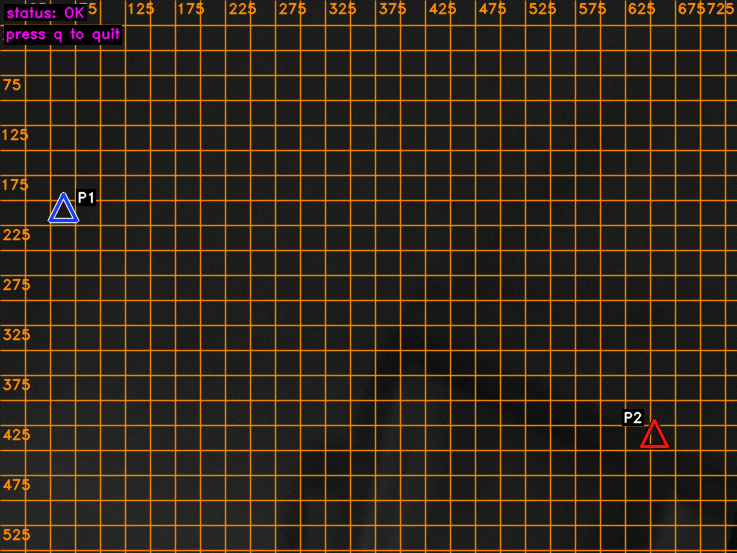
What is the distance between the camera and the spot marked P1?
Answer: Maybe 0.336 m.
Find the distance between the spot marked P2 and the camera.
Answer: The depth is 0.233 m.
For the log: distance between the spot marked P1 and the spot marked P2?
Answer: Around 0.219 m.
